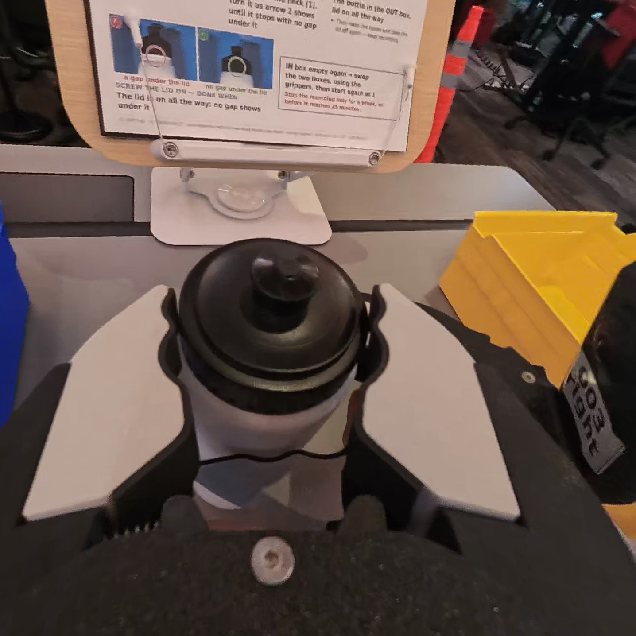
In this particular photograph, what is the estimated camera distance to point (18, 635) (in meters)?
0.039

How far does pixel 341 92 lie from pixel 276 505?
1.124ft

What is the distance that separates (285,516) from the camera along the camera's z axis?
13.0 centimetres

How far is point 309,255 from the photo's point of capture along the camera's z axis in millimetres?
127

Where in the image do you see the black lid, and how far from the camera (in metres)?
[266, 320], 0.107 metres

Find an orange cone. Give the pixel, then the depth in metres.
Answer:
[459,62], 1.656 metres

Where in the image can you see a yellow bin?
(533,278)

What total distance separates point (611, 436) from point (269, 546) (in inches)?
5.01

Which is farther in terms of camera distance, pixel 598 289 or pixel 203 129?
pixel 598 289

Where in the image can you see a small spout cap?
(278, 278)

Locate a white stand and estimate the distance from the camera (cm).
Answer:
(239, 209), 44.2 cm

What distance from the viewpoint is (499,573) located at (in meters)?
0.055

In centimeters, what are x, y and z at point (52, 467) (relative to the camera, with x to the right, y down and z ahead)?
(-4.9, 2.7, 6.0)

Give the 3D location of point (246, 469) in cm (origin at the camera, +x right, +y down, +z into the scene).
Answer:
(-2.8, 5.6, 13.1)

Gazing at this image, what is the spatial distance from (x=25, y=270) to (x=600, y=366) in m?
0.434

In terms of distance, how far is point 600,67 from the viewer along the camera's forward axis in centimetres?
228.2

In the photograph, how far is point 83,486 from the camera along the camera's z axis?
58 mm

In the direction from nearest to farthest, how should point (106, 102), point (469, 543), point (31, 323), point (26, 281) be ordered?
point (469, 543) → point (106, 102) → point (31, 323) → point (26, 281)

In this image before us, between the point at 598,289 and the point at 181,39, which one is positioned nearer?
the point at 181,39

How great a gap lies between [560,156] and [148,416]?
3.271m

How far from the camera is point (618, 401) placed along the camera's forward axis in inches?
4.81

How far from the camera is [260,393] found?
0.105 m

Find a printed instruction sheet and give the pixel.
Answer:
(248, 25)
